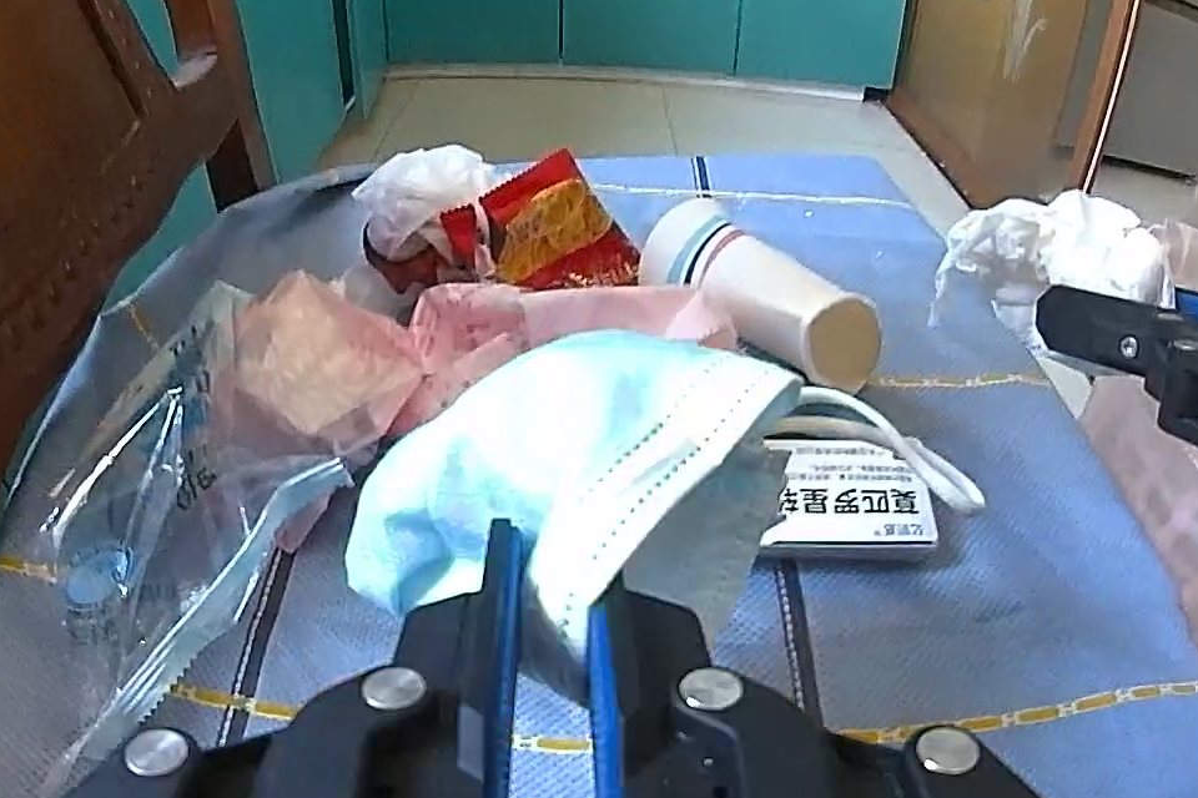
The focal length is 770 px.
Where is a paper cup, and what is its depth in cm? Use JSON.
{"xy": [780, 307], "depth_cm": 23.1}
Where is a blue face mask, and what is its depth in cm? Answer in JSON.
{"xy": [614, 447], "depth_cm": 11.3}
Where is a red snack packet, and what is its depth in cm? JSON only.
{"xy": [552, 233], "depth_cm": 31.6}
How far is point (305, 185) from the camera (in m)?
0.404
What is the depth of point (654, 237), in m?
0.280
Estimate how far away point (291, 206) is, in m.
0.402
